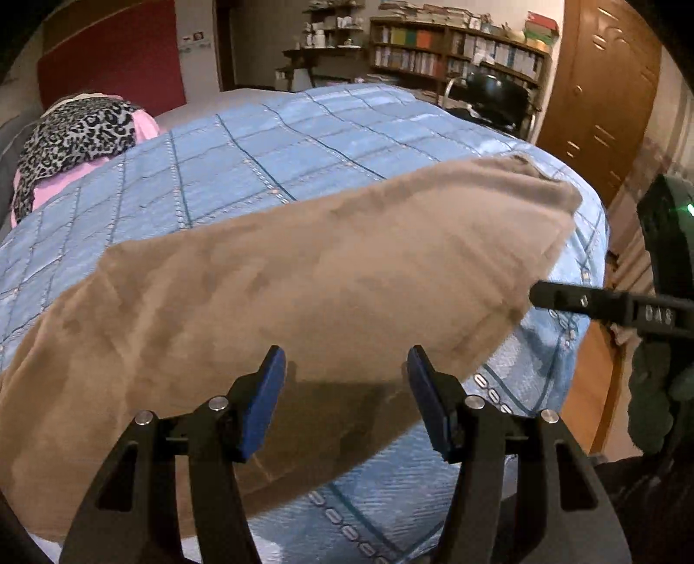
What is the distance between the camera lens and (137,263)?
186 millimetres

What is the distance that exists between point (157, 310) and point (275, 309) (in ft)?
0.32

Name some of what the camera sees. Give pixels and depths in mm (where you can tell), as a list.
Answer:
- blue quilted bed (269,143): 452 mm
- chair (495,100): 1185 mm
- wooden door (599,96)

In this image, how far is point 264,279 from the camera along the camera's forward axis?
19.1cm

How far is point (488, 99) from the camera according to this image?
1202 millimetres

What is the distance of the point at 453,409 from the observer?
0.239ft

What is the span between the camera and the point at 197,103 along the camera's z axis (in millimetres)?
1747

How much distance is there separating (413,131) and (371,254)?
0.45m

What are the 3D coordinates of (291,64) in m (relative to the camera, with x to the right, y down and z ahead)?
(-0.696, -2.875, 2.544)

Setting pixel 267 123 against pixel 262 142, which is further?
pixel 267 123

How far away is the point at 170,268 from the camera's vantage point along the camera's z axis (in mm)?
190

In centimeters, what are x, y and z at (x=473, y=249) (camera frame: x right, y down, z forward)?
(11.4, -3.1, 21.6)

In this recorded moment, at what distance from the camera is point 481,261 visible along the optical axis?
0.21m

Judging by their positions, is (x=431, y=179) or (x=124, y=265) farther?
(x=431, y=179)

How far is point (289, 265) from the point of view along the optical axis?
20.0 centimetres

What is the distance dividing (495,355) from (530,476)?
14.5 centimetres

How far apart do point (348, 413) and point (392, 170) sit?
348mm

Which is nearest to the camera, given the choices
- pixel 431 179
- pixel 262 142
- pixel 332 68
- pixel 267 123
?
pixel 431 179
